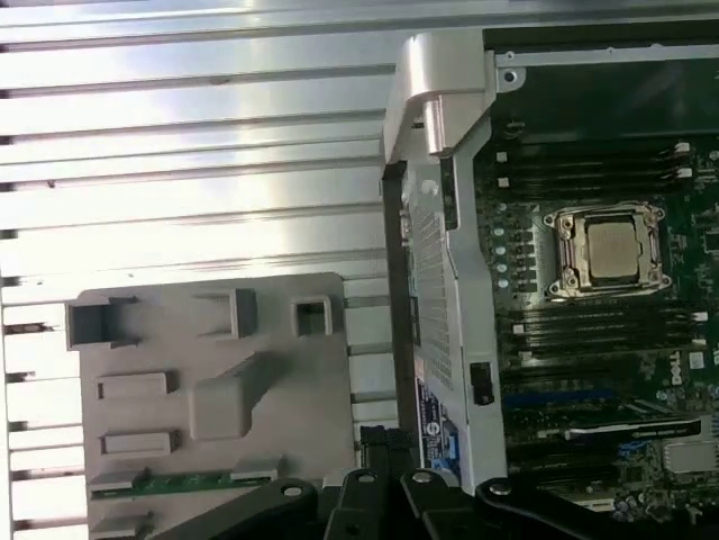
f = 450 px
1. Of the spot at pixel (473, 201) and the spot at pixel (152, 376), which has the smaller depth?
the spot at pixel (473, 201)
2. What is the Euclidean distance between the grey plate at pixel (314, 383) and the spot at pixel (93, 431)?
18.1cm
3. The grey plate at pixel (314, 383) — depth?
36.2cm
4. Estimate, in the real 3D scene, the distance from the spot at pixel (152, 376) to the spot at pixel (717, 287).
46.5cm
5. Tell me if the spot at pixel (663, 187) is beyond 80cm from the camera. Reply YES or NO.
NO
6. Estimate depth: the spot at pixel (181, 432).
35.6cm
7. how far away is the spot at pixel (675, 324) from the camera in this shot
35.8cm
8. Distance of the spot at pixel (181, 432) relative to the spot at pixel (675, 324)?
41.0cm
